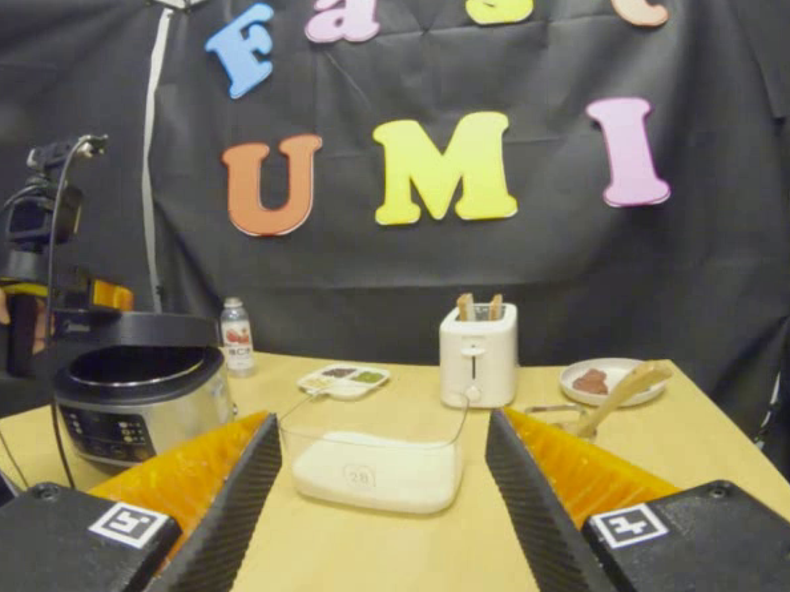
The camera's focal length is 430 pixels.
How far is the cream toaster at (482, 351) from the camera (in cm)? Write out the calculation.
Physical span ≈ 13.5 cm
Endpoints: (439, 351), (518, 351)
Apparent span = 518 - 439 = 79 px
Distance from the camera = focal length · physical span / apparent span = 430 · 13.5 / 79 = 73.5 cm
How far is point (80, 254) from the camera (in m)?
1.135
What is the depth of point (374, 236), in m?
1.103
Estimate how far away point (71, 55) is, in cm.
106.0
